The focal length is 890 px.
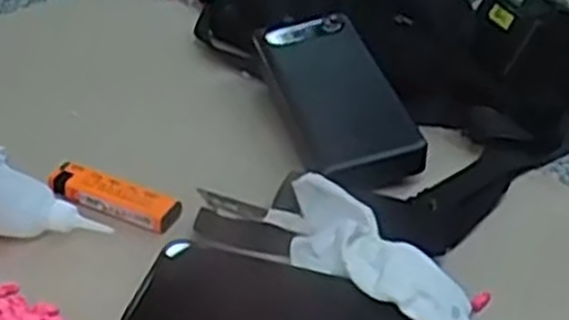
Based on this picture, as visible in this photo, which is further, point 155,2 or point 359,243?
point 155,2

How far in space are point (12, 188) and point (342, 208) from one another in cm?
18.9

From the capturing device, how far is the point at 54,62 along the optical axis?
67.8 cm

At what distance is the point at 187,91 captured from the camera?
656 mm

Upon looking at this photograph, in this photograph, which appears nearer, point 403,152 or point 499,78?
point 403,152

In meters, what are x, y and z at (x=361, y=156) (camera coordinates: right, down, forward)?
(0.048, -0.002, 0.559)

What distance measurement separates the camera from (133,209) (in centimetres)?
51.5

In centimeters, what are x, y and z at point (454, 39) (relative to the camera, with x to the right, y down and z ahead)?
(12.1, -8.6, 63.5)

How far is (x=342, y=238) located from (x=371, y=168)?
9.1 centimetres

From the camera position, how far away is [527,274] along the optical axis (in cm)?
50.9

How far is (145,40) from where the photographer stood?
2.296 ft

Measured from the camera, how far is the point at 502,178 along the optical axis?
575 millimetres

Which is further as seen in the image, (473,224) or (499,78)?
(499,78)

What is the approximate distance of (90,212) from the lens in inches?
20.34

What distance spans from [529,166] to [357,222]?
0.523 ft

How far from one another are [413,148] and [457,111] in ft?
0.27

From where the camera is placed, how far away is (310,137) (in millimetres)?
584

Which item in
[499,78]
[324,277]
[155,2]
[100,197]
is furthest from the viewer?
[155,2]

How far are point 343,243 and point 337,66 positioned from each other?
17.0 cm

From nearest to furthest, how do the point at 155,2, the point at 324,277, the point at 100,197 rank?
the point at 324,277 → the point at 100,197 → the point at 155,2

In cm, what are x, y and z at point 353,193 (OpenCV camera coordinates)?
(4.0, 1.9, 51.0)

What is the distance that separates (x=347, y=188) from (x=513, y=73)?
18.4 cm

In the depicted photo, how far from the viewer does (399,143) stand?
55.3 centimetres
